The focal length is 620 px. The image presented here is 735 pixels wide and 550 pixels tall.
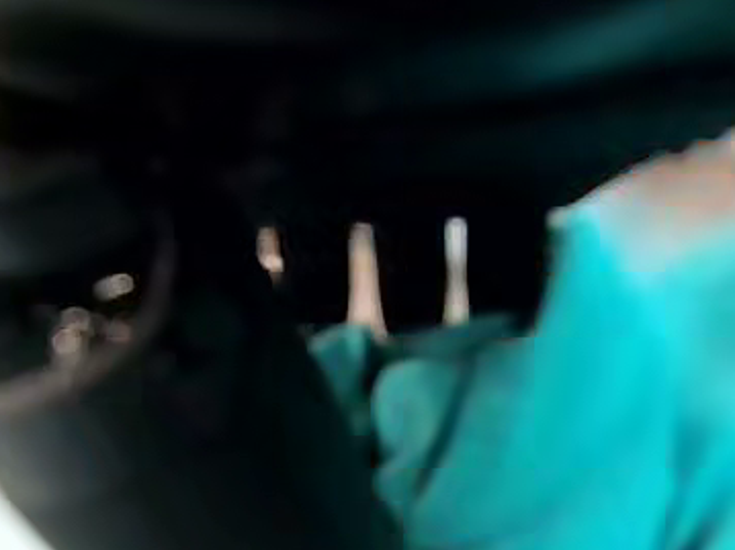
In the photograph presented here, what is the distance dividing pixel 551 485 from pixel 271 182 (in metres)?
0.068

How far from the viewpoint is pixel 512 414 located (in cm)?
9.5

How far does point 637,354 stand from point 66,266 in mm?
89

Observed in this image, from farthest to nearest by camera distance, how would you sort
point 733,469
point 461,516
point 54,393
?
point 733,469 → point 461,516 → point 54,393

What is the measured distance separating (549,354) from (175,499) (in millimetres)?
62

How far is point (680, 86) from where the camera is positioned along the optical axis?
0.068m

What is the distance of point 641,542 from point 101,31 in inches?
4.42

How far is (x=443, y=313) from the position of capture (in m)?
0.105

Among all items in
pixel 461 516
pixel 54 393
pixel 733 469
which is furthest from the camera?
pixel 733 469

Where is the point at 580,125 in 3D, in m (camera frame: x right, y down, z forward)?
(0.024, -0.017, 0.071)

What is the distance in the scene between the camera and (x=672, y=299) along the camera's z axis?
133 millimetres

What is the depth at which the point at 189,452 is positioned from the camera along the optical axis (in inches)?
2.29

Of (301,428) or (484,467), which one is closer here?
(301,428)

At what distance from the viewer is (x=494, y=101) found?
0.064m

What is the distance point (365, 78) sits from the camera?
61 millimetres

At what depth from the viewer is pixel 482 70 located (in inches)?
2.42

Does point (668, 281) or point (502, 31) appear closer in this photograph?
point (502, 31)

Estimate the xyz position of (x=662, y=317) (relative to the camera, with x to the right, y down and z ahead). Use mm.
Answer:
(57, 8, 116)

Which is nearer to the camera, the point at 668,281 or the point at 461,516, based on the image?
the point at 461,516

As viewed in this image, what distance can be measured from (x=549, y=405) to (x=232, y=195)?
0.061 m

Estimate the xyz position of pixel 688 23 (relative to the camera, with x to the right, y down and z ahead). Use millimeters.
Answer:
(31, -24, 61)

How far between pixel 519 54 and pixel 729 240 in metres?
0.120

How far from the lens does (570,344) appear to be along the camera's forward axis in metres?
0.098
